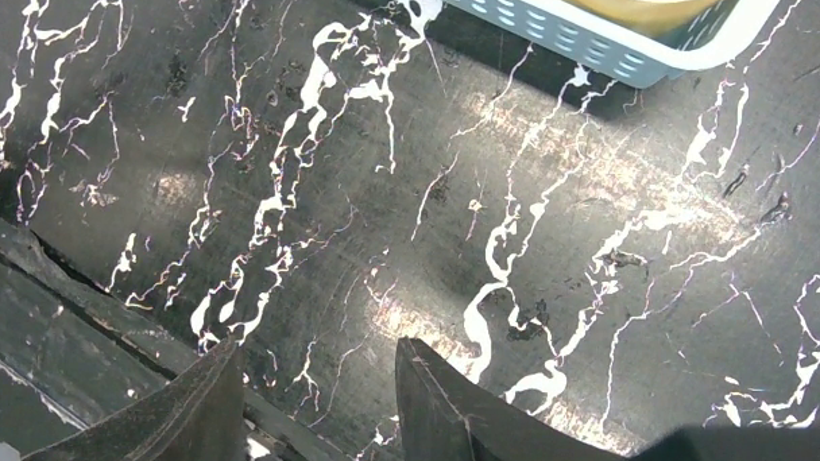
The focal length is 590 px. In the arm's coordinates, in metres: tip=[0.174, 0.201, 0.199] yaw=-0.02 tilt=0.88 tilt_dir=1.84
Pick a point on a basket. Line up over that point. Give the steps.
Basket: at (745, 12)
Spot straight below the gripper: (416, 288)
Offset right in the picture ≈ 0.128 m
Offset up in the picture ≈ 0.103 m
Picture right, in the arm's axes = (cos(yaw), sin(yaw)) = (cos(-0.02), sin(-0.02)) = (1.000, -0.020)
Picture up, in the arm's axes = (-sin(yaw), cos(yaw)) = (0.020, 1.000)
Move = offset right · picture right + offset up · picture up = 0.128 · (1.000, -0.020) + 0.103 · (0.020, 1.000) = (0.130, 0.100) m
New position = tip + move = (0.174, 0.201) + (0.130, 0.100) = (0.304, 0.301) m
Distance to move = √(0.130² + 0.100²) = 0.164 m
Lined up before the move (within 0.02 m)? 0.164 ≥ 0.02, so no
